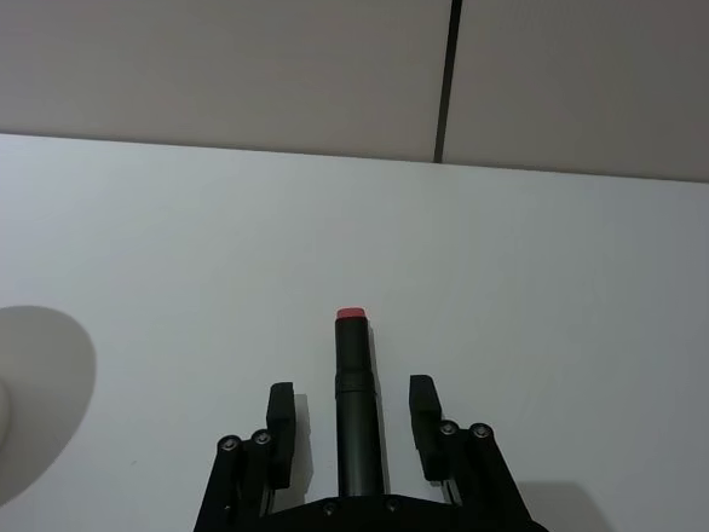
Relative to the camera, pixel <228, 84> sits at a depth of 0.261 m.
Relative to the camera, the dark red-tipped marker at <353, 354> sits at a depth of 0.172 m.
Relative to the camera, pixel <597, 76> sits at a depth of 0.224 m.
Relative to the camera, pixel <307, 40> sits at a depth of 0.232 m.
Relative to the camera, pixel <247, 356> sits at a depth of 0.211 m.
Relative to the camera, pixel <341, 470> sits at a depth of 0.155 m.
